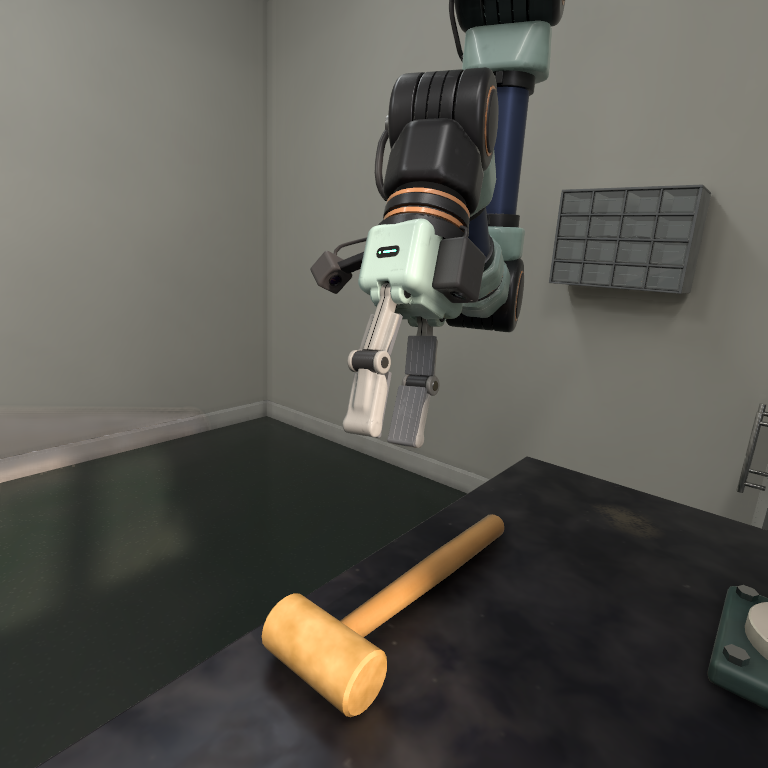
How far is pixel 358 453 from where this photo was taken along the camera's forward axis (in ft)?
8.512

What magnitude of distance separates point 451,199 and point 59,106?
2326 mm

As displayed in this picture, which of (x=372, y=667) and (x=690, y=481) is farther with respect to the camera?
(x=690, y=481)

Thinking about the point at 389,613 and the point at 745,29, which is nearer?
the point at 389,613

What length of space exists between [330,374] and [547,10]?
2.240m

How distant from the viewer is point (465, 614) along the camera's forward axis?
37.1 cm

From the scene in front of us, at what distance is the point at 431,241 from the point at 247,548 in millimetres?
1619

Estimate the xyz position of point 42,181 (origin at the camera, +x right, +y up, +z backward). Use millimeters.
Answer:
(-1366, 810, -1981)

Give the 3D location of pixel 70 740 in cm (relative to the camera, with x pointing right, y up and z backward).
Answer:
(-64.9, -73.8, -102.5)

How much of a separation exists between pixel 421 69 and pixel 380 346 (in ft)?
7.069

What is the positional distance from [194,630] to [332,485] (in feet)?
3.116

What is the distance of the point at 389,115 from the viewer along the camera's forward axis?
14.25 inches

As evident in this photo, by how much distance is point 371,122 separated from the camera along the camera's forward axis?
2.255m

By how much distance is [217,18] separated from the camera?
2.381 m

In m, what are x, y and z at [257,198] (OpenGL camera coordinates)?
(-0.701, 1.029, -2.747)

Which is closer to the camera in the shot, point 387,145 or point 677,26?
point 677,26

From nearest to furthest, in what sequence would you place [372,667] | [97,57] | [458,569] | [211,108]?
[372,667] → [458,569] → [97,57] → [211,108]

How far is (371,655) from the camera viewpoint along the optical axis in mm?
281

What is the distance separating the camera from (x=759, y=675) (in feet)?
1.007

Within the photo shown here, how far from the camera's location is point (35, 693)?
1126 millimetres

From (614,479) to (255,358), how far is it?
6.686 feet

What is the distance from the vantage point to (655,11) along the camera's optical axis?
1.515 m

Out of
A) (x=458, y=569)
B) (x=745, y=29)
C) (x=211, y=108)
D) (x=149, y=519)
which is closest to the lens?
(x=458, y=569)
